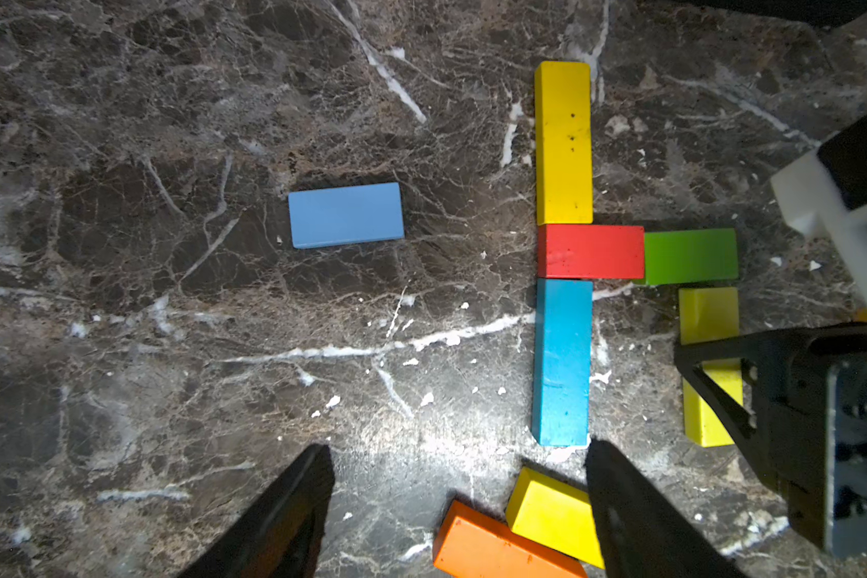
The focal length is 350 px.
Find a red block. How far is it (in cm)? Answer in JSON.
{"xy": [580, 252], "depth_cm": 20.1}
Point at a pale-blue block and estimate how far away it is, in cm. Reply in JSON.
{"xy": [341, 215], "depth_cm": 19.0}
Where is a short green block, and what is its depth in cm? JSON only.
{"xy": [689, 256], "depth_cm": 20.7}
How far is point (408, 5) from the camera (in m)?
0.210
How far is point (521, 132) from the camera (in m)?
0.215
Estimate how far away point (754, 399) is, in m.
0.137
